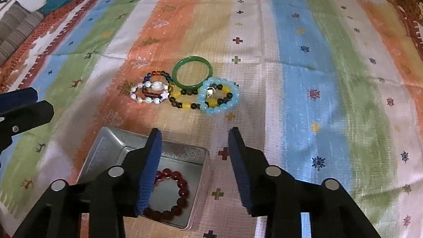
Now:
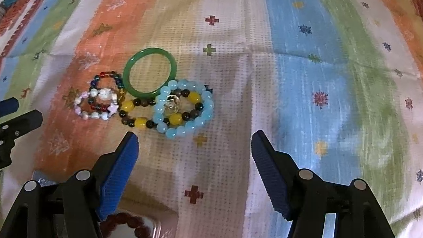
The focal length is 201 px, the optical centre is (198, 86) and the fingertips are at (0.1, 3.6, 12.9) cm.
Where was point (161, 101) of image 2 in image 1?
[201, 91]
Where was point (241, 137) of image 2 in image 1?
[258, 114]
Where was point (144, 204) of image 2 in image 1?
[186, 161]
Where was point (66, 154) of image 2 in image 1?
[119, 127]
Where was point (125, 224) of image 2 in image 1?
[170, 177]
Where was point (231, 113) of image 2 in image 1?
[251, 100]
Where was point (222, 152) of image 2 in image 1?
[245, 124]
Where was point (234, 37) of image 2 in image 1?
[253, 52]
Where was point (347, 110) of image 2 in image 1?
[335, 103]
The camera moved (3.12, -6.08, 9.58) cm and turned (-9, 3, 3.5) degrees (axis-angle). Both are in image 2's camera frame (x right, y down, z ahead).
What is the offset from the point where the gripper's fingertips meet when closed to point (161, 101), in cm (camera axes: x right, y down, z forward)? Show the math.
Same point in image 1: (201, 91)
Lens distortion: small
Without the rotation = (201, 91) rotated by (9, -3, -3.5) degrees = (190, 59)
Parallax in y = 59 - 101 = -42 px
Pixels from centre = 59 - 86 = -27 px
Depth = (focal length * move down - pixels from centre * move ahead) / parallax = (201 * (-6.08) - (-27) * 9.58) / (-42) = (-1222.08 - (-258.66)) / (-42) = -963.42 / (-42) = 22.9 cm
Right of the camera = (x - centre x) * depth / focal length = (161 - 198) * 22.9 / 201 = -4.2 cm
Down from the camera = (y - centre y) * depth / focal length = (101 - 86) * 22.9 / 201 = 1.7 cm
From the fingertips = (right, down, depth) - fingertips = (-4.2, 1.7, 22.9) - (0.1, 3.6, 12.9) = (-4.3, -1.9, 10.0) cm
Is that point where the fingertips would close? no
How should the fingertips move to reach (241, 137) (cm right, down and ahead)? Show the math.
Same point in image 1: (258, 114)
Lens distortion: small
Without the rotation = (258, 114) rotated by (9, -3, -3.5) degrees = (247, 79)
Parallax in y = 79 - 137 = -58 px
Pixels from centre = 79 - 86 = -7 px
Depth = (focal length * move down - pixels from centre * move ahead) / parallax = (201 * (-6.08) - (-7) * 9.58) / (-58) = (-1222.08 - (-67.06)) / (-58) = -1155.02 / (-58) = 19.9 cm
Right of the camera ~ 4.4 cm
Down from the camera ~ 5.2 cm
From the fingertips = (right, down, depth) - fingertips = (4.4, 5.2, 19.9) - (0.1, 3.6, 12.9) = (4.3, 1.6, 7.0) cm
Is that point where the fingertips would close? no
